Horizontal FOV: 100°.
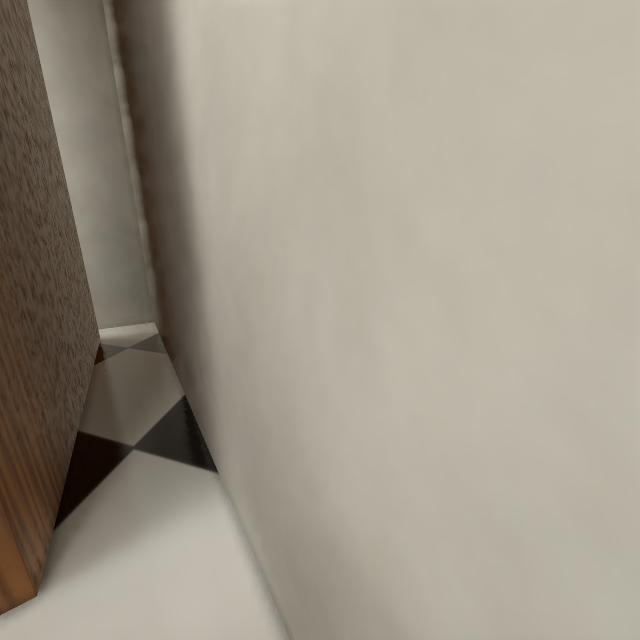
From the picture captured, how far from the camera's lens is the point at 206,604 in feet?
2.261

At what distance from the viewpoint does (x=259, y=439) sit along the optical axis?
0.593 metres

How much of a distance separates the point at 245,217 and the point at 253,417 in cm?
42.2

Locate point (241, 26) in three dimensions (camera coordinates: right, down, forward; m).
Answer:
(-0.112, -0.419, 0.384)

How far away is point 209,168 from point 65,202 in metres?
2.402

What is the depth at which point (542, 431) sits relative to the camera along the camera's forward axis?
157mm

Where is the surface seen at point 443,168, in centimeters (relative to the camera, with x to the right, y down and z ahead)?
(8.3, -10.2, 18.2)

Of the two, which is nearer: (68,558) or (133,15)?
(68,558)

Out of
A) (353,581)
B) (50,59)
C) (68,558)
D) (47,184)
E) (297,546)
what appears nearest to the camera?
(353,581)

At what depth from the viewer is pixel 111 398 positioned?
5.350 feet

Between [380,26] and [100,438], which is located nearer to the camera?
[380,26]

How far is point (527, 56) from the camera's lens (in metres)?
0.139

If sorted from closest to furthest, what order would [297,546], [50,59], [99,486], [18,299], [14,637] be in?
1. [297,546]
2. [14,637]
3. [18,299]
4. [99,486]
5. [50,59]

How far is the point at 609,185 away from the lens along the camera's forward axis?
0.122 metres

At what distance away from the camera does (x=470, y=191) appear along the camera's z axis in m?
0.170

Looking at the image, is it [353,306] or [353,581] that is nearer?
[353,306]

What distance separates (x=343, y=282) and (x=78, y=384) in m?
1.900

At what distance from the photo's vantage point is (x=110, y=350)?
2.394m

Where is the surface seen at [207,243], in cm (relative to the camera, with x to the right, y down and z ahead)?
(-29.7, -20.2, 71.0)

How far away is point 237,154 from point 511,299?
1.577 ft

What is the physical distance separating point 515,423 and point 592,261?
101 millimetres

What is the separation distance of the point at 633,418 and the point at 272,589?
2.925 ft

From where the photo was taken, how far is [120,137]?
2.777 m
